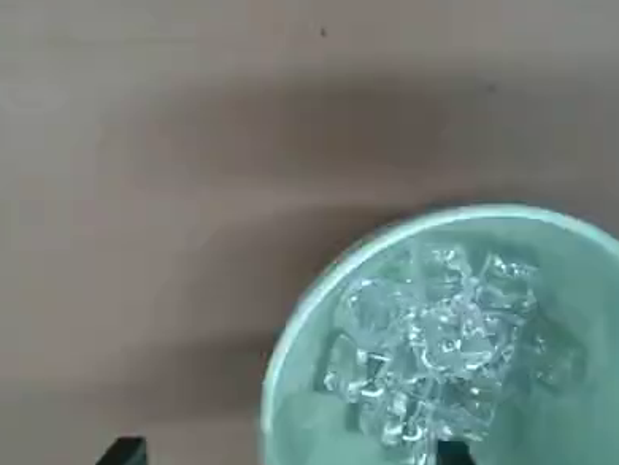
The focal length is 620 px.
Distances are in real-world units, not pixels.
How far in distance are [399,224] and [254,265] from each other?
0.196 feet

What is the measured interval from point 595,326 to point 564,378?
2.2 cm

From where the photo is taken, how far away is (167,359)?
0.209 metres

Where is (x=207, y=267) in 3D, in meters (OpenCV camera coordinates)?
(-0.034, 0.012, 0.204)

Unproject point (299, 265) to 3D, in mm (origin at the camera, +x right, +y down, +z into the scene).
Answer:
(-3, 11, 206)

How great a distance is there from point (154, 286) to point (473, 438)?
0.117 meters

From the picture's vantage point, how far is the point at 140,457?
13.8 centimetres

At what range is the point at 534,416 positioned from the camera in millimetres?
194

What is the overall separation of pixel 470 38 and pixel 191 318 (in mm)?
128

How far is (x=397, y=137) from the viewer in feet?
0.658

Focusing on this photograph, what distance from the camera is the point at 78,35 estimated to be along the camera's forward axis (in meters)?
0.188

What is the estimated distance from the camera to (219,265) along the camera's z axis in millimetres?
204

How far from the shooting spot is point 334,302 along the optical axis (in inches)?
7.25

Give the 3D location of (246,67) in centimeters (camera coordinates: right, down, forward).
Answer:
(-1.9, -5.1, 19.3)

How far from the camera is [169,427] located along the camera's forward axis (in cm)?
21.4

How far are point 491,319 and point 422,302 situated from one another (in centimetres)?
2.4

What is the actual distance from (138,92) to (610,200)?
0.527ft

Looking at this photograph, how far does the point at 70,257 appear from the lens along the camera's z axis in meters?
0.201

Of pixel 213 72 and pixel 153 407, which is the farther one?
pixel 153 407
